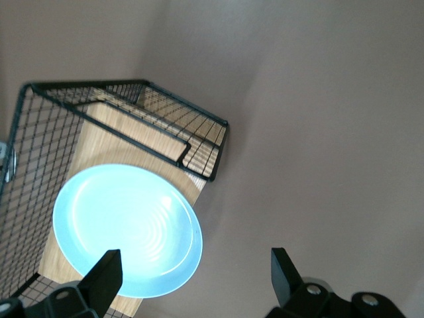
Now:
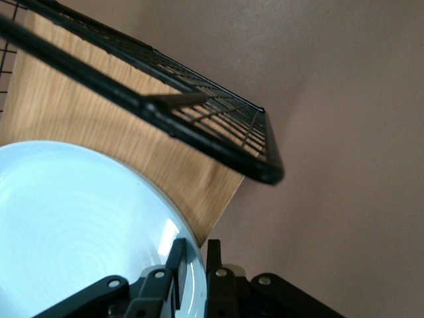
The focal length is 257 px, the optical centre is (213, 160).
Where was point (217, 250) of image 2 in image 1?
on the gripper
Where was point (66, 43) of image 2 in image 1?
[111, 113]
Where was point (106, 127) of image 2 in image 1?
[136, 153]
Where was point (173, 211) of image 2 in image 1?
[176, 192]
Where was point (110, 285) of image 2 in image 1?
on the gripper
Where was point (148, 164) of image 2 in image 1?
[161, 169]
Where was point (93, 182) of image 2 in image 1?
[132, 182]
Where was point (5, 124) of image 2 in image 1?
[77, 156]
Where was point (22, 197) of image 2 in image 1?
[90, 194]
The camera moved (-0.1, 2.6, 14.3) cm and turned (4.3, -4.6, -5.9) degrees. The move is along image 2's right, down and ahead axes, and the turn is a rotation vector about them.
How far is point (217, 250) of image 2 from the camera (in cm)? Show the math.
In image 1: it moves with the camera, so can't triangulate
Depth by eye ≈ 14.4 cm
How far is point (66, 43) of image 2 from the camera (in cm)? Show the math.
In image 1: (111, 113)
Lens distortion: small
With the camera's turn undone = (111, 113) rotated by (-4.3, 4.6, 5.9) degrees = (139, 125)
Parallax in y = 125 − 43 = 82 px
Pixels from centre = 125 − 160 = -35 px
Depth = (focal length × move down − pixels from centre × move ahead) / parallax = (257 × 2.6 − (-35) × 14.3) / 82 = (668.2 − (-500.5)) / 82 = 1168.7 / 82 = 14.3 cm
